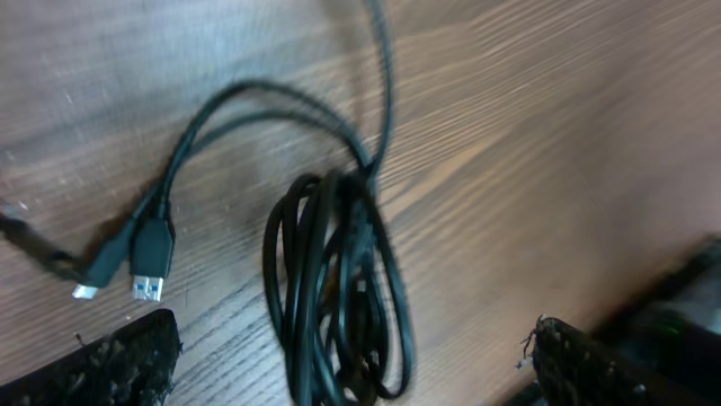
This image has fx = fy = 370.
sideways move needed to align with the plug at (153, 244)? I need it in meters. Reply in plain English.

Measured left/right from the fingertips, the plug at (153, 244) sits 0.094 meters to the left.

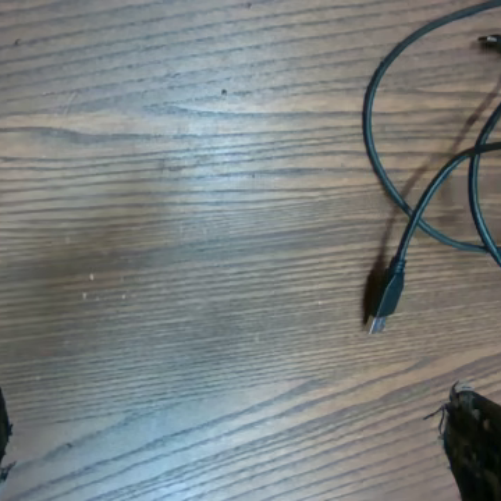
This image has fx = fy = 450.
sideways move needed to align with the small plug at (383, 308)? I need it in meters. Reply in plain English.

Measured left/right from the fingertips, the small plug at (383, 308) sits 0.088 meters to the right.

